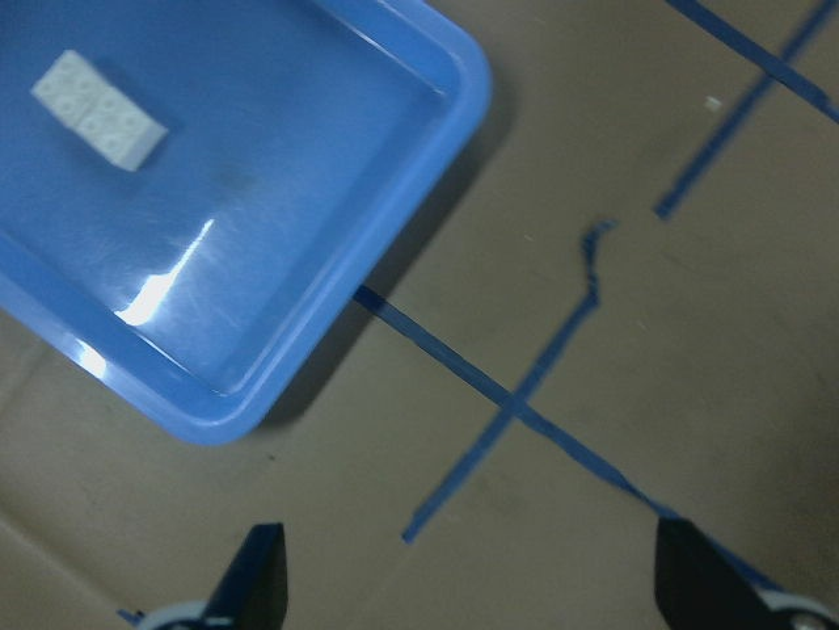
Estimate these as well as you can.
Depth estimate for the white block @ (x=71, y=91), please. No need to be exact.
35 cm

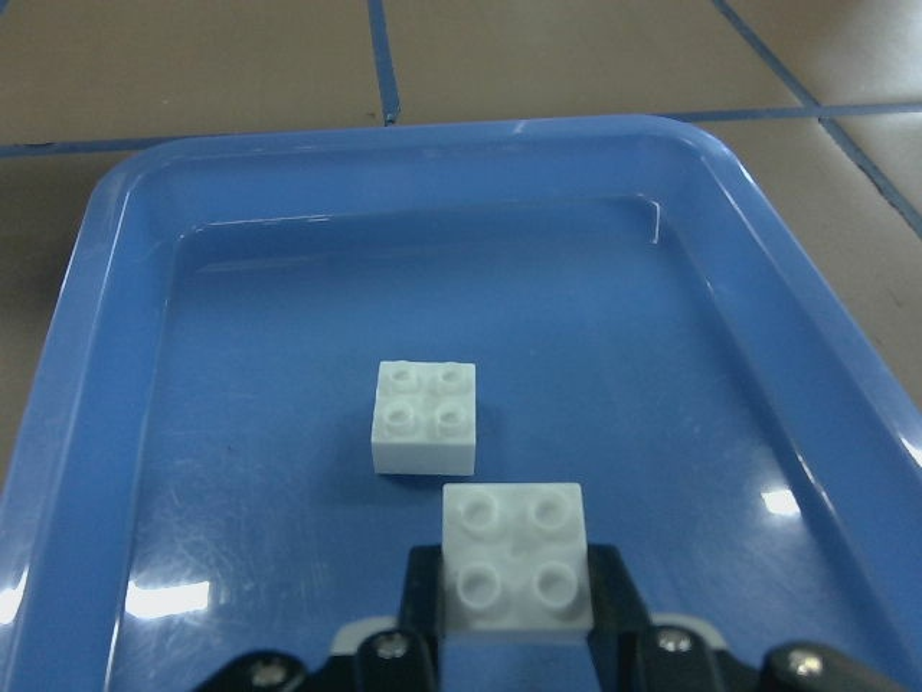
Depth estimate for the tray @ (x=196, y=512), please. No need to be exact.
21 cm

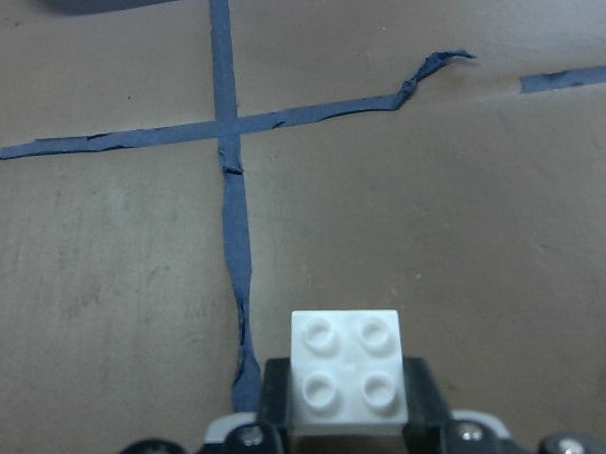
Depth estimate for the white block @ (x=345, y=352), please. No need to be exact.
14 cm

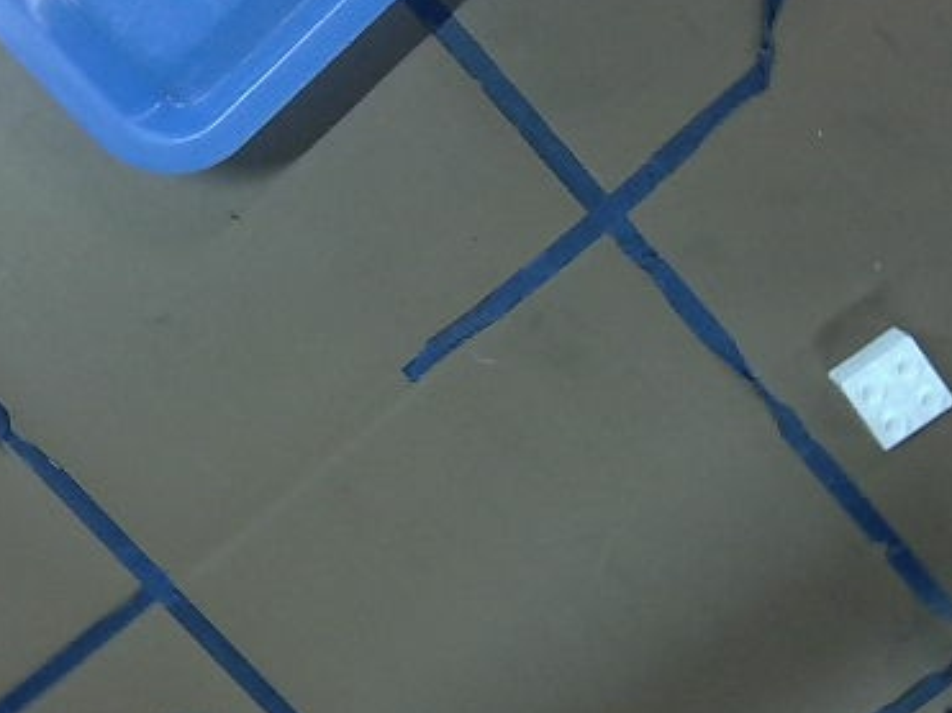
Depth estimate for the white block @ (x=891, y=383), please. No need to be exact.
45 cm

